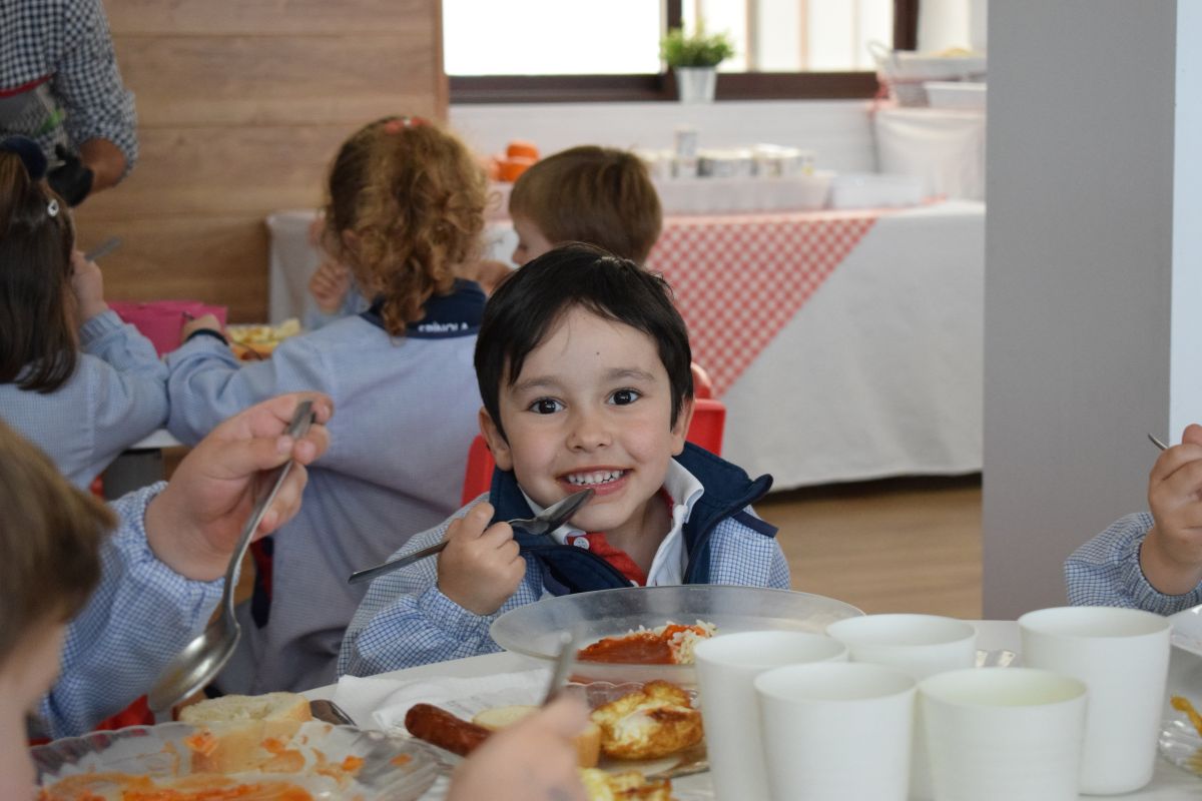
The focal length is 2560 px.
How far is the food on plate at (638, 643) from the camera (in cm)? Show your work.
Edges: (577, 658), (714, 628)
Physical span ≈ 8.4 cm
Span in the image = sqrt((714 - 577)^2 + (658 - 628)^2) = 140 px
Depth = focal length * physical span / span in the image = 2560 * 8.4 / 140 = 153.6 cm
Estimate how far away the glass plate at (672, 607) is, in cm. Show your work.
Edges: (502, 614), (861, 614)
Physical span ≈ 22.2 cm
Span in the image = 861 - 502 = 359 px
Depth = focal length * physical span / span in the image = 2560 * 22.2 / 359 = 158.3 cm
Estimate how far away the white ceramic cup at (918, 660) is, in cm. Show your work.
Edges: (840, 621), (929, 800)
Physical span ≈ 10.0 cm
Span in the image = sqrt((929 - 840)^2 + (800 - 621)^2) = 200 px
Depth = focal length * physical span / span in the image = 2560 * 10.0 / 200 = 128.0 cm
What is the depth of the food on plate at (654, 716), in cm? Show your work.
Edges: (600, 740), (701, 714)
Physical span ≈ 5.5 cm
Span in the image = sqrt((701 - 600)^2 + (740 - 714)^2) = 104 px
Depth = focal length * physical span / span in the image = 2560 * 5.5 / 104 = 135.4 cm
